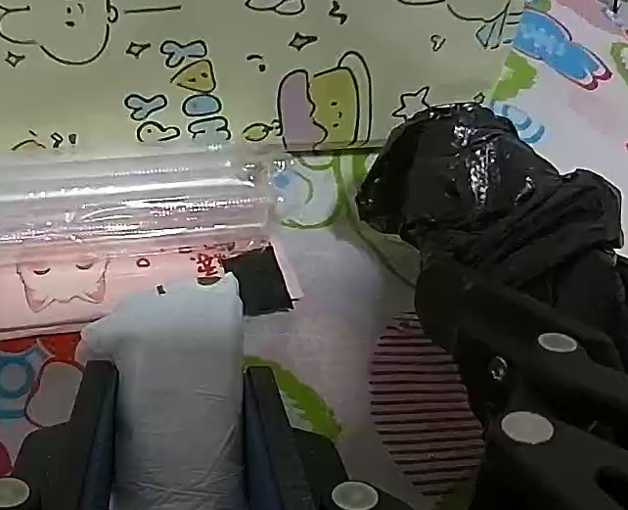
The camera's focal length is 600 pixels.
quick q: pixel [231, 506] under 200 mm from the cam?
yes

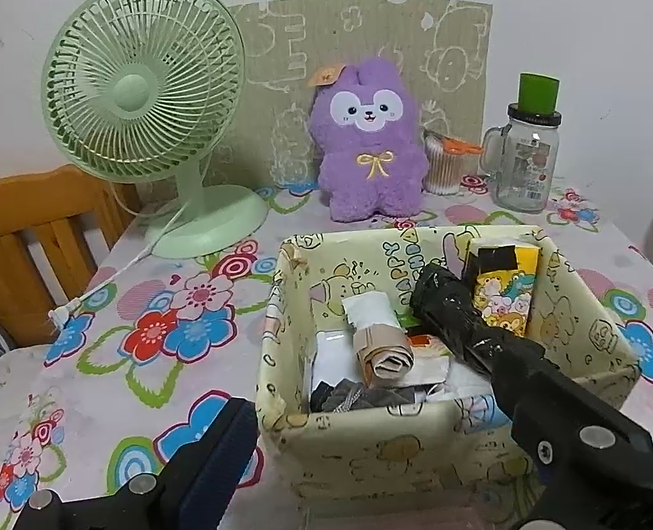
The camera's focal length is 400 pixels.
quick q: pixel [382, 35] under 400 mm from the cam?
no

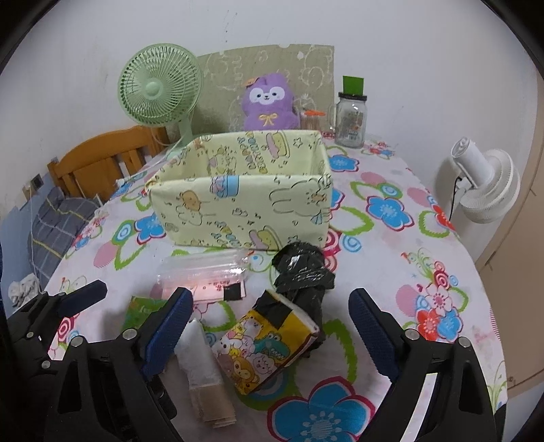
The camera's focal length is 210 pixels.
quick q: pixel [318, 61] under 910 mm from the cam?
yes

